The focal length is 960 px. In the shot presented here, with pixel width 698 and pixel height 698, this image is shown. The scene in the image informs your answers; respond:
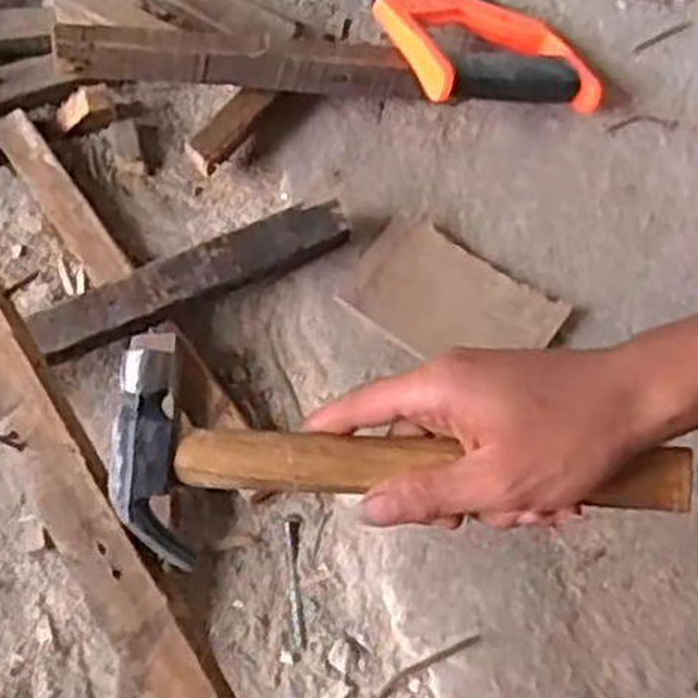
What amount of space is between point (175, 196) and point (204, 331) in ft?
0.358

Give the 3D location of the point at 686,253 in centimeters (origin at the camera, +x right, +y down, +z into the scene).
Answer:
(22.2, -6.5, 64.7)

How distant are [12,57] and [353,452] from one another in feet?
1.507

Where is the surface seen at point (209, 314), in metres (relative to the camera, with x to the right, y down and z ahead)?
(-0.094, -0.024, 0.641)

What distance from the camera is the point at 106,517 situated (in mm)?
424

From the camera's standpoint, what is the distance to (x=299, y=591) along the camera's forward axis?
59.0 centimetres

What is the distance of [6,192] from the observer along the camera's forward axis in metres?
0.677

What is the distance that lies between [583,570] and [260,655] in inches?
7.69

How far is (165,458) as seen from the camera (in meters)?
0.422

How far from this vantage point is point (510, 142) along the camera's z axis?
675 mm

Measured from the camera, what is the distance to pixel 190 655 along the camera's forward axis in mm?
412

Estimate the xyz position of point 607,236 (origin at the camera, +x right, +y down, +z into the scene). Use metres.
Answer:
(0.172, -0.076, 0.651)

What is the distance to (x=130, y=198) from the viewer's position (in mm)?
678

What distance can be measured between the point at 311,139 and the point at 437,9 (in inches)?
5.04

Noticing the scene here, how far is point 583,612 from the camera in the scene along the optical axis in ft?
1.881

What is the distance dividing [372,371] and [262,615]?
163 millimetres

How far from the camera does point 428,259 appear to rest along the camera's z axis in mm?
628

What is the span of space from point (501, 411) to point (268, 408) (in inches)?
10.34
